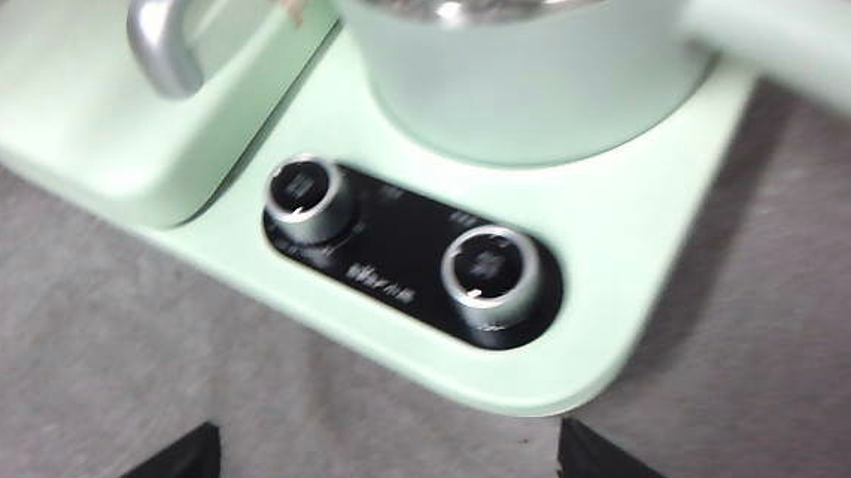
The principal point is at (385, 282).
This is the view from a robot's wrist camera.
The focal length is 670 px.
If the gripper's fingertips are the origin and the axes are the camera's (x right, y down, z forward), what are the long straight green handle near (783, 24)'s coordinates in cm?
(11.7, -10.6, 7.7)
